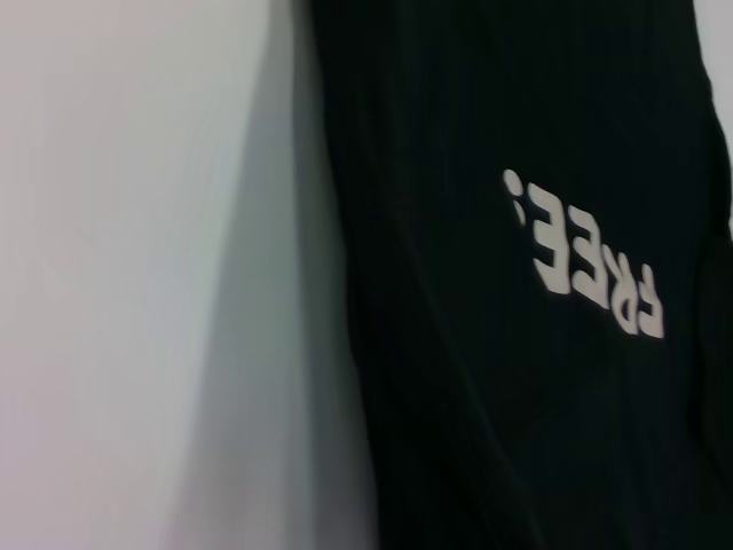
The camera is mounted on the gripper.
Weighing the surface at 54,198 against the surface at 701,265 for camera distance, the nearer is the surface at 54,198.
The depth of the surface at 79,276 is one hundred sixty-eight millimetres.
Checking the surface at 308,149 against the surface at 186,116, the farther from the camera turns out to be the surface at 308,149.
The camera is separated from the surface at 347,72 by two hundred forty-eight millimetres.
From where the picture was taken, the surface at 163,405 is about one hundred seventy-six millimetres away.
